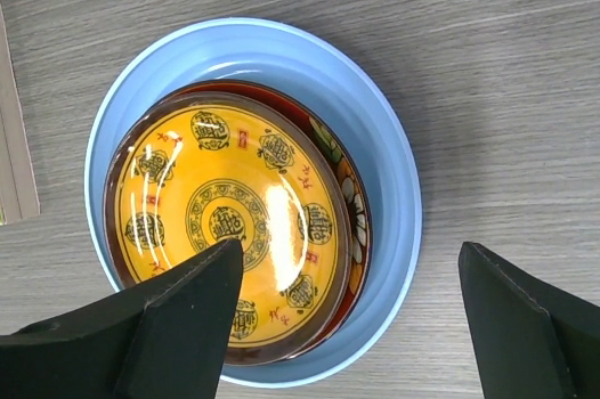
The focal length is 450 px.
- The green illustrated booklet seen at column 14, row 194 should sit in the middle of the final image. Trimming is not allowed, only adding canvas: which side, right or left?
[A] right
[B] left
- B
- To protect a centred gripper from the green illustrated booklet seen at column 14, row 194, on which side should a bumper pad go, left or right?
[A] right
[B] left
- B
